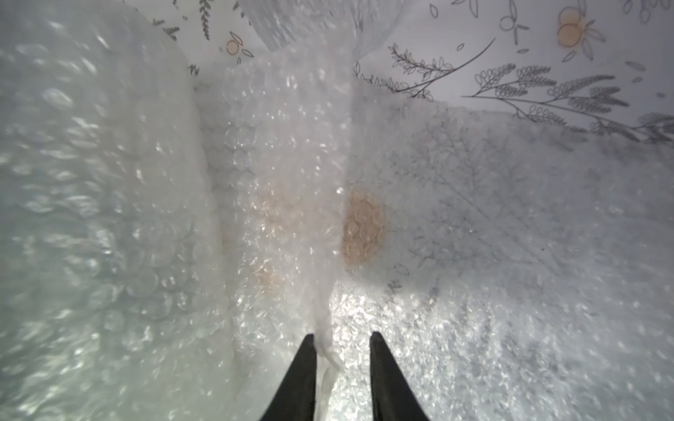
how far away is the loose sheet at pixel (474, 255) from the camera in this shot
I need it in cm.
12.4 cm
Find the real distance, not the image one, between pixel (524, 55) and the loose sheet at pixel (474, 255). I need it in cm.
9.6 cm
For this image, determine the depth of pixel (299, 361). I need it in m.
0.078 m
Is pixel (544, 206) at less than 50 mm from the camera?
no
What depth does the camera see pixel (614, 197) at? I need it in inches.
4.5 in
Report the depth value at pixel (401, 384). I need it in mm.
69 mm
